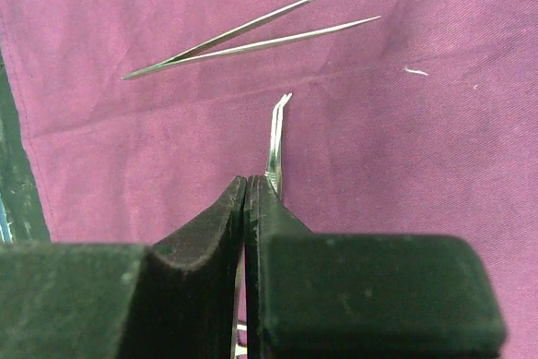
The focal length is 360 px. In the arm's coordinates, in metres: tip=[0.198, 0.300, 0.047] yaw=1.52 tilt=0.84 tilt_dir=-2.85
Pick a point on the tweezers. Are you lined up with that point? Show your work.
Tweezers: pixel (191, 54)
Spot straight below the gripper: (269, 170)
Error right in the picture ≈ -0.042 m
Error up in the picture ≈ 0.056 m
Picture right, in the arm's axes = (cos(yaw), sin(yaw)) = (cos(1.52), sin(1.52)) = (0.051, 0.999)
Picture up, in the arm's axes = (-sin(yaw), cos(yaw)) = (-0.999, 0.051)
Move = error right · picture right + error up · picture up = -0.042 · (0.051, 0.999) + 0.056 · (-0.999, 0.051) = (-0.058, -0.039) m
Goal = tip + move = (0.198, 0.300) + (-0.058, -0.039) = (0.140, 0.261) m
Distance to move = √((-0.058)² + (-0.039)²) = 0.070 m
Lined up (within 0.02 m)? 0.070 ≥ 0.02, so no
